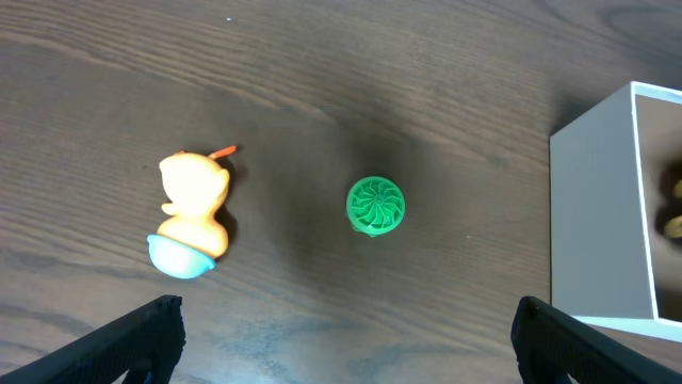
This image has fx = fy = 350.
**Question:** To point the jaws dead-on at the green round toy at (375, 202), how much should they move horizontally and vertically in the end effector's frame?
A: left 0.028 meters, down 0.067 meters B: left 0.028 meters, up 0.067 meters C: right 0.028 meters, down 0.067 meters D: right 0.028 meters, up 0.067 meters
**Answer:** C

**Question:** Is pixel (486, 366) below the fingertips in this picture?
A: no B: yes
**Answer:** B

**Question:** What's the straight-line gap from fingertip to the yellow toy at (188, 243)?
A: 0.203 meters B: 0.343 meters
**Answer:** A

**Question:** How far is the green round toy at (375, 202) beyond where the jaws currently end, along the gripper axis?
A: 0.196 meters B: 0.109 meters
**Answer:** A

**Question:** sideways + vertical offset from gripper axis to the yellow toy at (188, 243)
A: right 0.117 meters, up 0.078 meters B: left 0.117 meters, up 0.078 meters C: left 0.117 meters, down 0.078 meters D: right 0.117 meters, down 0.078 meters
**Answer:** C

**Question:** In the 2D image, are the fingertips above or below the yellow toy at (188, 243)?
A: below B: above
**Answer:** A

